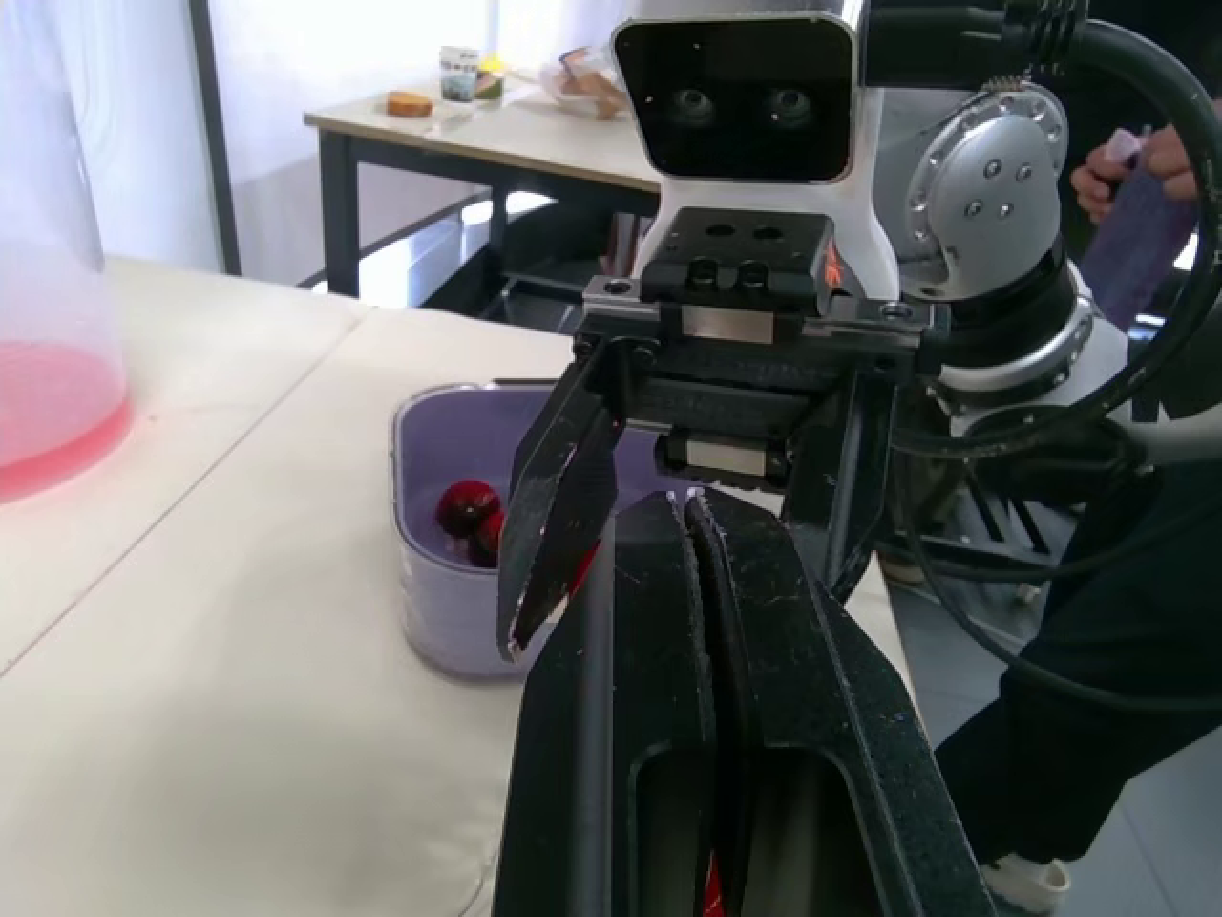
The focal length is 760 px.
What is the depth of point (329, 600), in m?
0.355
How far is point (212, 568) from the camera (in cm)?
36.7
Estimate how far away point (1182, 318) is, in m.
0.167
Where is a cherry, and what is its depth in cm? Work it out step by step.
Location: (468, 501)
Edge pixels: (443, 527), (488, 485)
Size in pixels = √((488 - 443)² + (527 - 485)²) = 62 px
Physical size ≈ 3.0 cm
Distance = focal length · physical size / size in pixels = 760 · 3.0 / 62 = 36.8 cm
